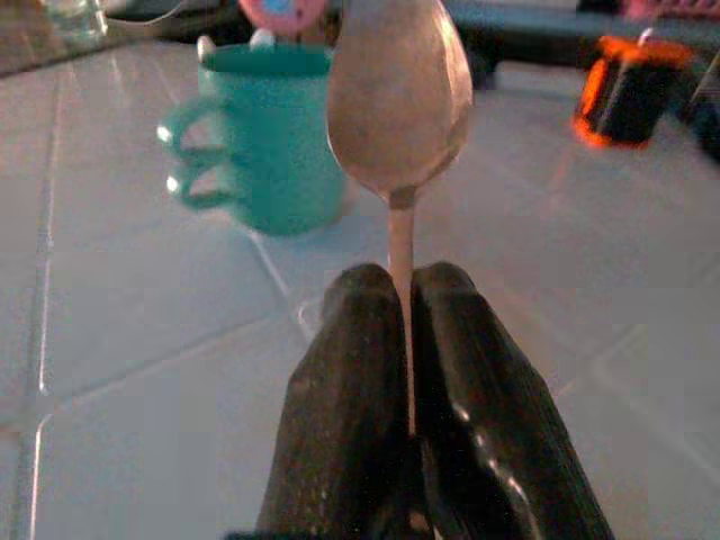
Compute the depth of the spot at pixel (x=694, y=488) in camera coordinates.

15.3 cm

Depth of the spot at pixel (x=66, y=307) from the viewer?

20.3 cm

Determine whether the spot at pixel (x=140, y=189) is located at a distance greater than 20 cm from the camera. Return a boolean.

true

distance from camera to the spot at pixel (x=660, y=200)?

33.5 cm

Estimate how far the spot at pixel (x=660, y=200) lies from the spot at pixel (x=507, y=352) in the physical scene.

34.2 cm

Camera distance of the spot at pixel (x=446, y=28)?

11.4 cm

